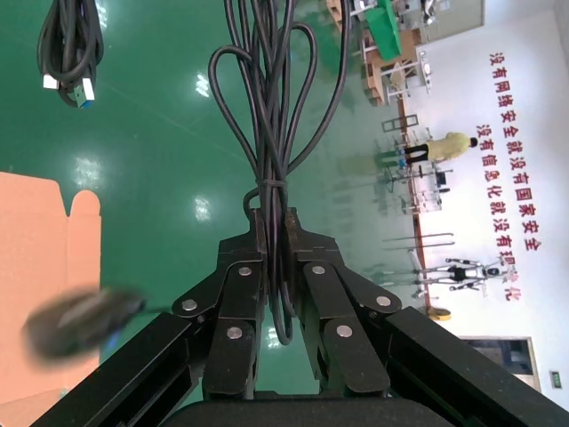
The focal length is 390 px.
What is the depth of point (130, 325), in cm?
70.7
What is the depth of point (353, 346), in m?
0.084
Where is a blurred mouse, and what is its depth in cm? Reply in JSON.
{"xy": [79, 320], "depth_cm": 53.8}
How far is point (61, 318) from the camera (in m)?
0.516
